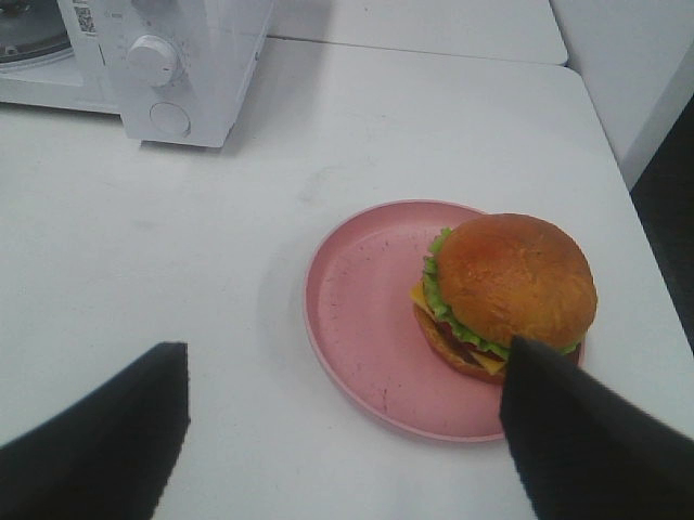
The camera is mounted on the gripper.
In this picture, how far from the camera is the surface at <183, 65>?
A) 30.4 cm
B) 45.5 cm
B
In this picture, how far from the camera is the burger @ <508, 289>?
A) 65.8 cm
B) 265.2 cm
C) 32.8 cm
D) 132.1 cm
C
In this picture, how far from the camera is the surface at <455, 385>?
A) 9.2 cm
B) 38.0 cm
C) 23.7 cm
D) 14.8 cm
B
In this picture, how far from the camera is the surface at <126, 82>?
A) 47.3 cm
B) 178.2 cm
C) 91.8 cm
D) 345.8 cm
A
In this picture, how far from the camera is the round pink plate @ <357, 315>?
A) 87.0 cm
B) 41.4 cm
B
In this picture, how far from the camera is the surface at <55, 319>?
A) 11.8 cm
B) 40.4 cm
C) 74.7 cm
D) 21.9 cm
B
